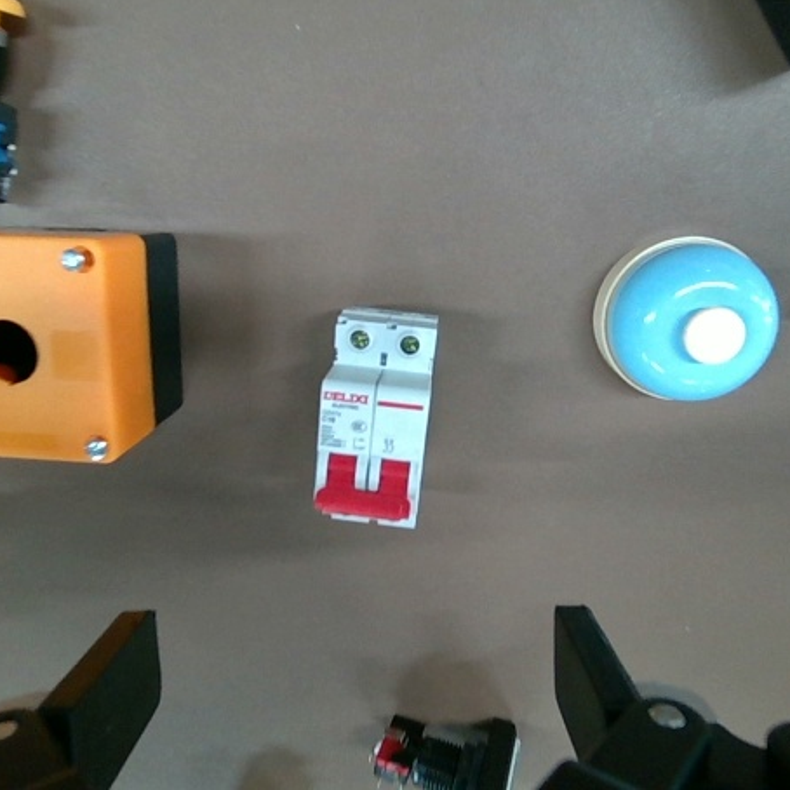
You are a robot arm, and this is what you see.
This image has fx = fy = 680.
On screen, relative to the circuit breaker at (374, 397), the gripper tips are lower.
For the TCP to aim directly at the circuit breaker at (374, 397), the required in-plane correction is 0 cm to the right and 5 cm up.
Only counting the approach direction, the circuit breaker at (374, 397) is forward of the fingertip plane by 6 cm.
